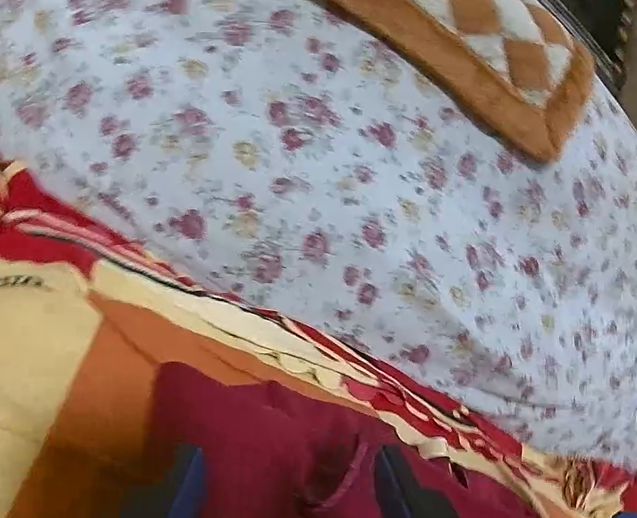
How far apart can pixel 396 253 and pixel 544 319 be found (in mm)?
258

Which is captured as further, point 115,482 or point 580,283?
point 580,283

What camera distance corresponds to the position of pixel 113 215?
33.5cm

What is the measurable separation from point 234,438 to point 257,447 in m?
0.012

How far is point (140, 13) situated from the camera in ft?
1.146

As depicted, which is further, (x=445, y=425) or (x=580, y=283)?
(x=580, y=283)

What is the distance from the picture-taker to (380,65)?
413mm

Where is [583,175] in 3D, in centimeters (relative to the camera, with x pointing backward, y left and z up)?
(-49.5, -36.7, 13.6)

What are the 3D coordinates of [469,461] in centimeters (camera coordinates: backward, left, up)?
(-36.5, -15.7, -19.6)

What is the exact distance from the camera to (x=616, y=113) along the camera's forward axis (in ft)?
1.671

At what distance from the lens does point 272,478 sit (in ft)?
0.556

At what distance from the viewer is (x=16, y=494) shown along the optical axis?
0.115m

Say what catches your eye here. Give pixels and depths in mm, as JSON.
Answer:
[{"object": "white floral bed sheet", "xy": [294, 128], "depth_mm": 388}]

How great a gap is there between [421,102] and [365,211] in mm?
149

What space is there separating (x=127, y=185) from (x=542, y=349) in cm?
52.2

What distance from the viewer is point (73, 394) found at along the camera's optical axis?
0.588ft

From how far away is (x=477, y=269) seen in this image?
0.457 metres

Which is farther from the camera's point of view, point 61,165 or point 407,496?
point 61,165
